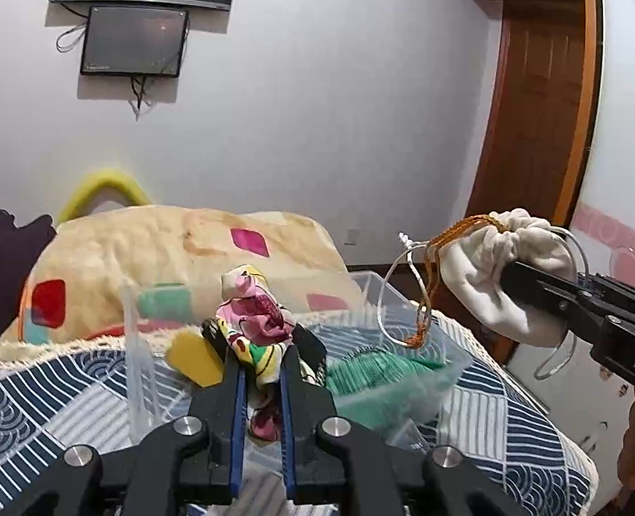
depth of pixel <442, 217>: 7.8 ft
which nearer pixel <223, 154> or pixel <453, 196>: pixel <223, 154>
depth to pixel <381, 42>: 5.2 ft
farther one between pixel <13, 127> and pixel <260, 416>: pixel <13, 127>
pixel <364, 4> camera depth: 4.7 ft
